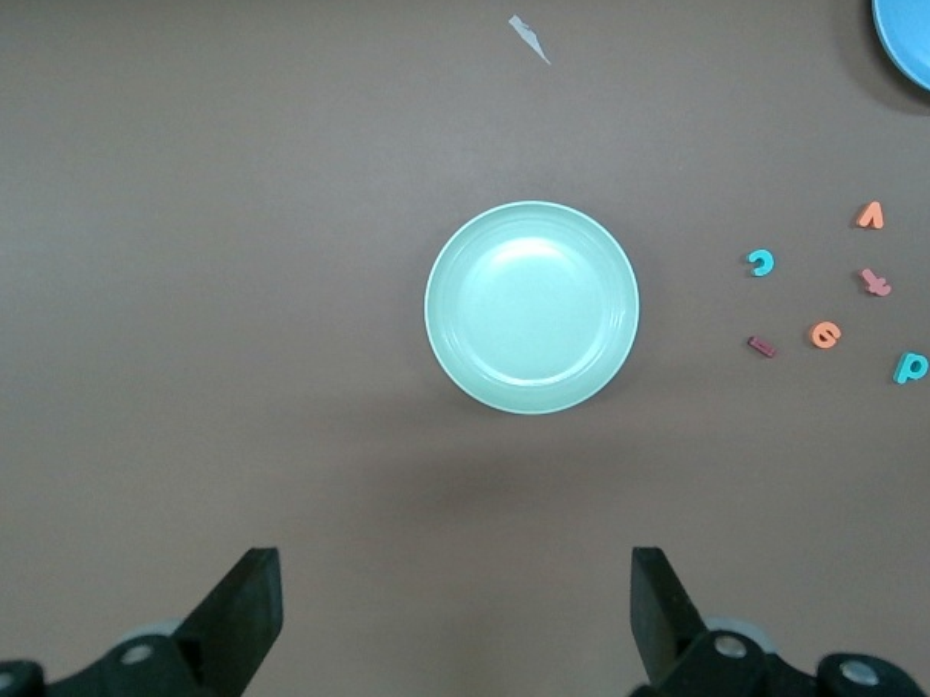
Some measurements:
1. How far must the arm move sideways so the gripper is aligned with the green plate @ <532, 299> (meters)?
0.045 m right or so.
2. Let me know the depth of the green plate @ <532, 299>. Use meters.
Roughly 0.565 m from the viewpoint.
